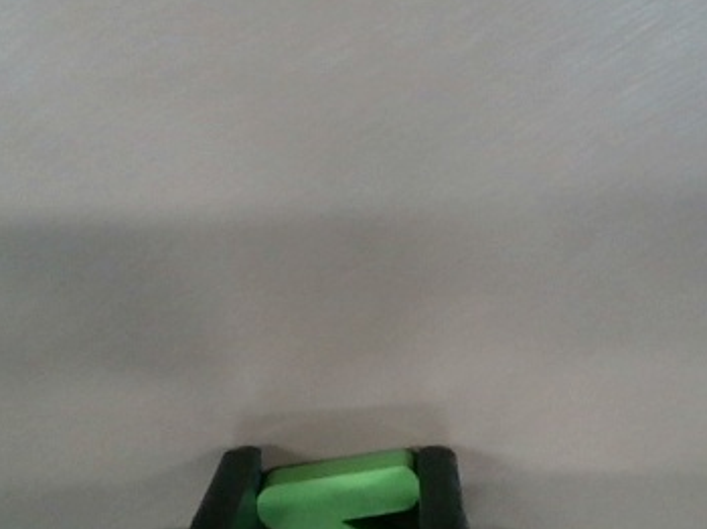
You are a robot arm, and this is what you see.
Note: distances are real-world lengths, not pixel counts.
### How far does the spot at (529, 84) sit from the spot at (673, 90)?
Roughly 2.8 centimetres

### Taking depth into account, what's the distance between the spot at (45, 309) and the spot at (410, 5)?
Roughly 9.4 centimetres

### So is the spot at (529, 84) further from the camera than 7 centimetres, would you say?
Yep

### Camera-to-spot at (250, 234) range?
Roughly 15.6 centimetres

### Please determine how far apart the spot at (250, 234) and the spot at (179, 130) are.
Roughly 2.4 centimetres

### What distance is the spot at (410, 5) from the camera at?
Roughly 14.6 centimetres

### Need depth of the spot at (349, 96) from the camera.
Roughly 15.0 centimetres

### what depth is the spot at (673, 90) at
Roughly 14.5 centimetres

